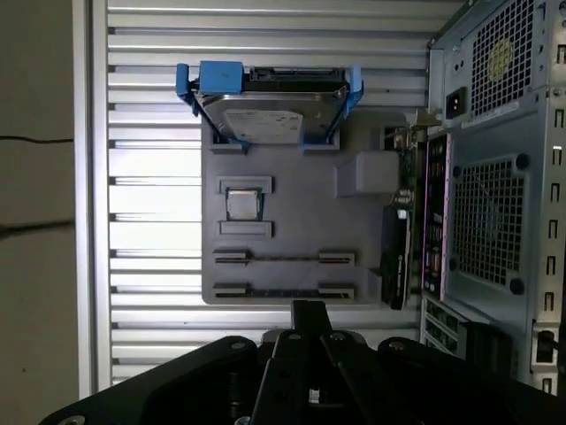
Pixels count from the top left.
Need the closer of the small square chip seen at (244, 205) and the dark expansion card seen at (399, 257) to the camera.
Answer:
the dark expansion card
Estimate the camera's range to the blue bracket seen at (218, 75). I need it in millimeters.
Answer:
214 millimeters
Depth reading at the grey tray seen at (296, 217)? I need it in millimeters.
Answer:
370 millimeters
